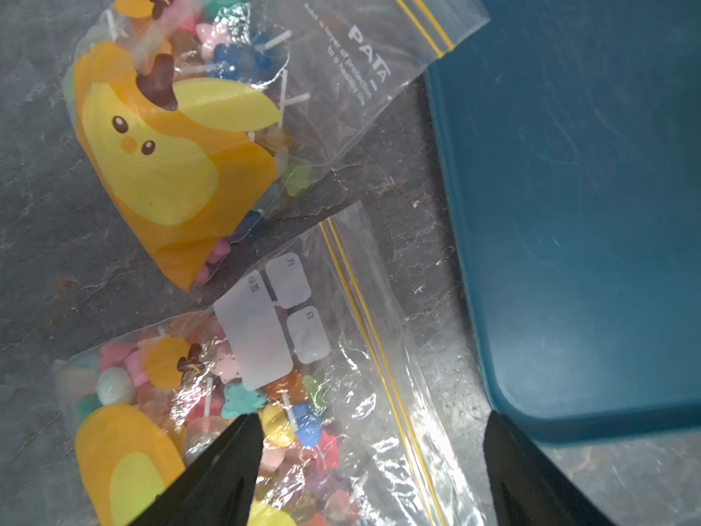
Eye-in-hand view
What's the lateral misalignment of the ziploc bag at pixel (299, 349) relative to the jaws? Use a full sentence. The TCP must translate sideways to align with the ziploc bag at pixel (299, 349), by 4.1cm left.
Under 50cm from my fingertips to the blue tray at pixel (614, 113)? Yes
Distance from the jaw tips to the ziploc bag at pixel (299, 349) along the approach axis? Use a full sentence. Projected onto the approach axis, the distance from the fingertips to the ziploc bag at pixel (299, 349) comes to 7.4cm.
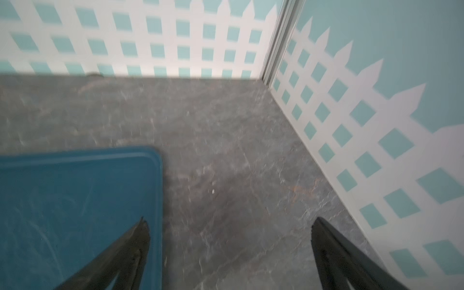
What's the lateral misalignment of the blue tray at pixel (75, 197) relative to the jaws? Use a full sentence. The TCP must translate sideways to align with the blue tray at pixel (75, 197), by 18.8cm left.
Distance from the jaw tips to the blue tray at pixel (75, 197) along the approach axis? Use a full sentence. Projected onto the approach axis, the distance from the fingertips to the blue tray at pixel (75, 197) comes to 8.3cm.
